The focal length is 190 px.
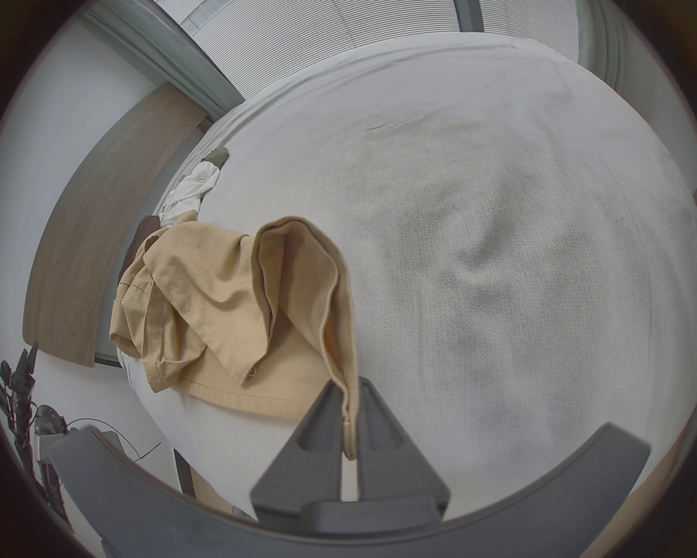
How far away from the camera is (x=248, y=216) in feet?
0.736

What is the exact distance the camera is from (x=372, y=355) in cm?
11.2

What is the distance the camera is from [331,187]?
0.180 m

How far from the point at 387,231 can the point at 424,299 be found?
0.194 ft

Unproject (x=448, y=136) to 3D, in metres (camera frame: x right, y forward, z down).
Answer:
(0.101, 0.146, -0.144)

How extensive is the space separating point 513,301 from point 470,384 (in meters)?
0.054

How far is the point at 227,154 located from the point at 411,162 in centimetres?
44.7

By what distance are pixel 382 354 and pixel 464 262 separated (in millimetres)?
77

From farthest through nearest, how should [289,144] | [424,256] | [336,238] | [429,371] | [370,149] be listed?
1. [289,144]
2. [370,149]
3. [336,238]
4. [424,256]
5. [429,371]

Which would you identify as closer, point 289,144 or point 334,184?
point 334,184

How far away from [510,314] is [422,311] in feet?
0.176

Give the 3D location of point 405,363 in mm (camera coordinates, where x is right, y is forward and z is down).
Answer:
(34, 103, 49)

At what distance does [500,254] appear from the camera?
0.328ft

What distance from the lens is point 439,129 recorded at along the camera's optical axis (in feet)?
0.501

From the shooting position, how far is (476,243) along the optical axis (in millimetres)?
108

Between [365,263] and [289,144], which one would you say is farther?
[289,144]

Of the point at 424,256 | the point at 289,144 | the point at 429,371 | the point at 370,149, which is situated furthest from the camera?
the point at 289,144

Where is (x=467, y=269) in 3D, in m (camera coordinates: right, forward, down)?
(0.074, 0.105, -0.007)

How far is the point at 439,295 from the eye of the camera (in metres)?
0.108

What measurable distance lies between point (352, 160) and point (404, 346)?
188 mm

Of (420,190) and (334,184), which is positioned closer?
(420,190)

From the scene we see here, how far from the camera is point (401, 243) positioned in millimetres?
131

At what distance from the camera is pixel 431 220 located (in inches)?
5.01
